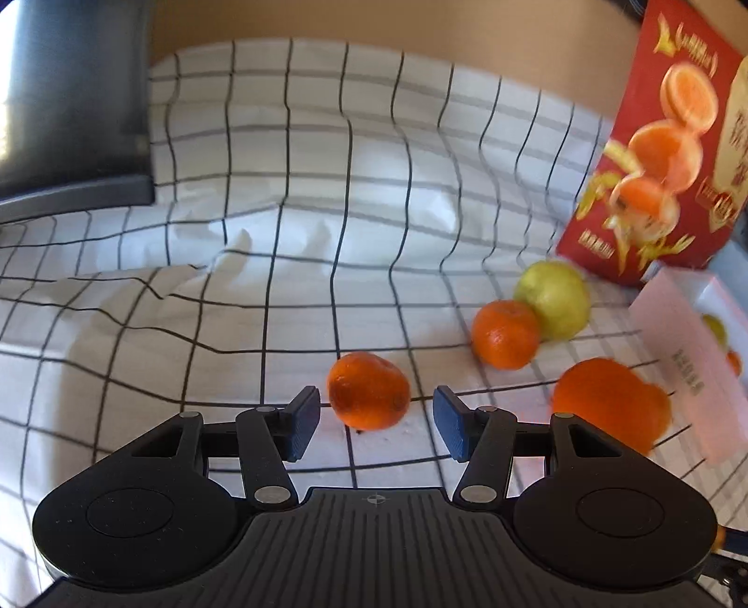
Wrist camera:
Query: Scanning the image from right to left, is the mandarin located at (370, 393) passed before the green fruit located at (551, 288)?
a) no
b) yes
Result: a) no
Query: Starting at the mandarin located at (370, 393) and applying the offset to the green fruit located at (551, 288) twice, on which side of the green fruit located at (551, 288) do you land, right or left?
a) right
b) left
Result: a) right
